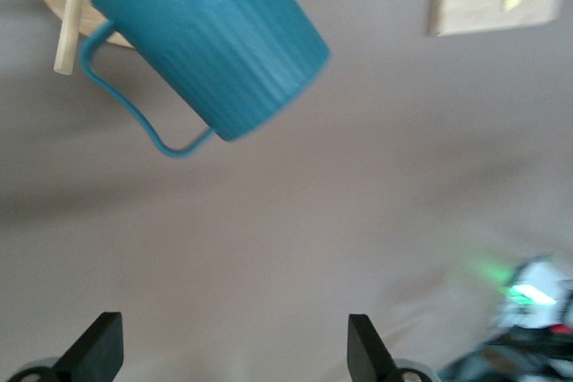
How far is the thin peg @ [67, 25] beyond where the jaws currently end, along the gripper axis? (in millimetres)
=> 82 mm
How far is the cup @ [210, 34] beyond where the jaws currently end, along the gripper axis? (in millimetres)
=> 9 mm
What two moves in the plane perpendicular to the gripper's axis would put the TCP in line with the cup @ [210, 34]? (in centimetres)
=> 1.1 cm to the left; 12.2 cm up
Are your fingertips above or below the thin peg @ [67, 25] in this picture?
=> below
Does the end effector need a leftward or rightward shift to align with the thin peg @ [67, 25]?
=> left
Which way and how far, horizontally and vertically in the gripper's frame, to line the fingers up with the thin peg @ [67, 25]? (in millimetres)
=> 109 mm to the left; 149 mm up
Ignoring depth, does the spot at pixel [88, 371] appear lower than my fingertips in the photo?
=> yes
